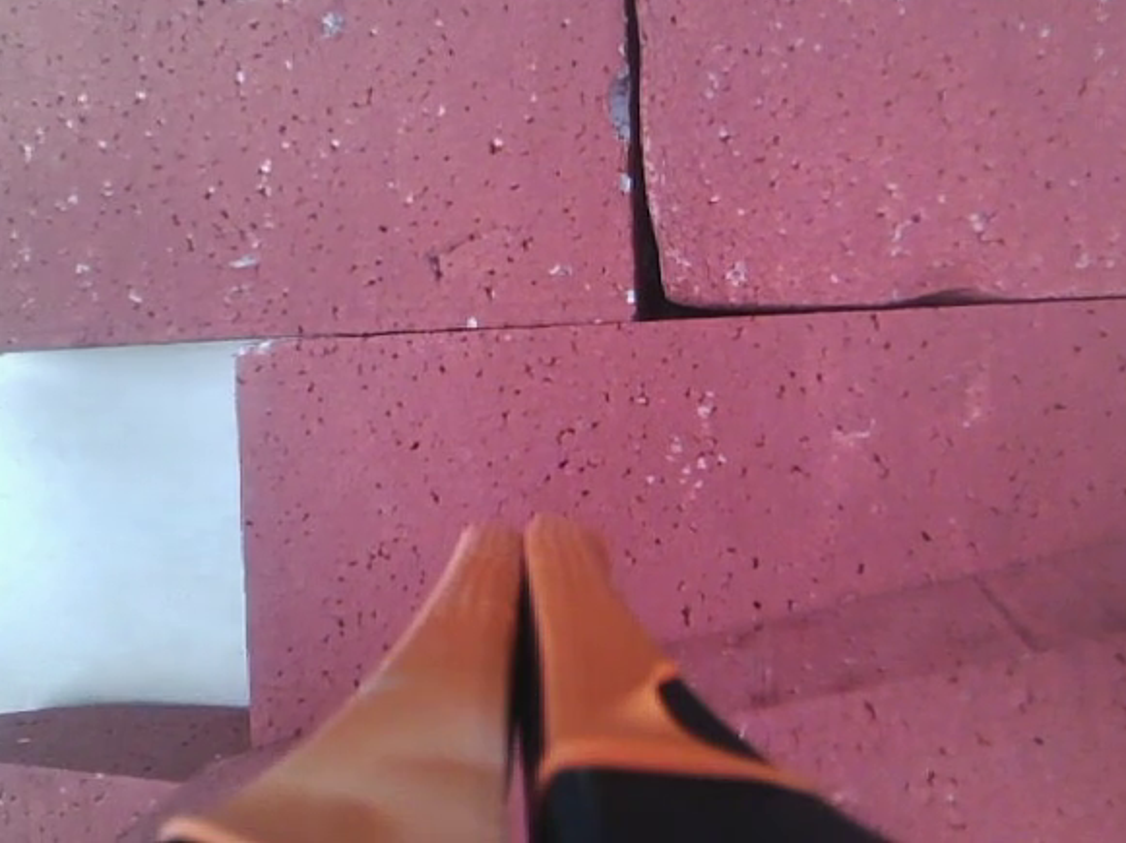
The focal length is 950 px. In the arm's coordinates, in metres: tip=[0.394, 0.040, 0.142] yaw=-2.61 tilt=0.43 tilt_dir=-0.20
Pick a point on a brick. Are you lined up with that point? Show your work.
Brick: pixel (898, 111)
Going straight down, the gripper lands at: (674, 437)
Error right in the picture ≈ 0.046 m
Error up in the picture ≈ 0.076 m
Picture right, in the arm's axes = (cos(yaw), sin(yaw)) = (cos(-2.61), sin(-2.61)) = (-0.862, -0.507)
Picture up, in the arm's axes = (-sin(yaw), cos(yaw)) = (0.507, -0.862)
Move = error right × picture right + error up × picture up = 0.046 × (-0.862, -0.507) + 0.076 × (0.507, -0.862) = (-0.001, -0.089) m
New position = tip + move = (0.394, 0.040) + (-0.001, -0.089) = (0.393, -0.049) m
Length of the move = √((-0.001)² + (-0.089)²) = 0.089 m
Lined up (within 0.02 m)? 0.089 ≥ 0.02, so no
